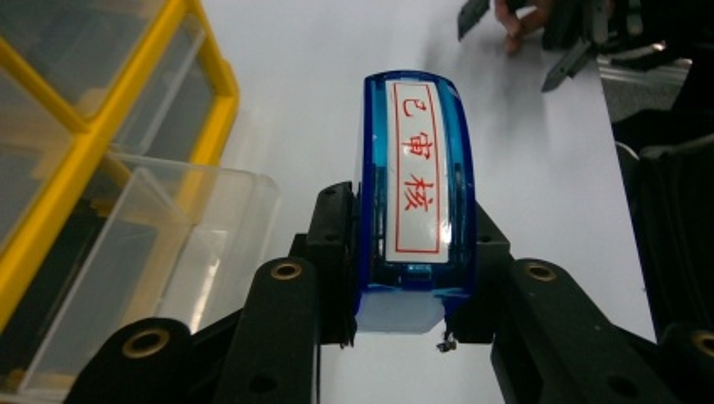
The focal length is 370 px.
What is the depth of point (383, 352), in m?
0.247
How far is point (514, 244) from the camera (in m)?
0.285
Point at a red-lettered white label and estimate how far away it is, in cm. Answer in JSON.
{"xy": [418, 239], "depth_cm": 7.0}
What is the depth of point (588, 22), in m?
0.276
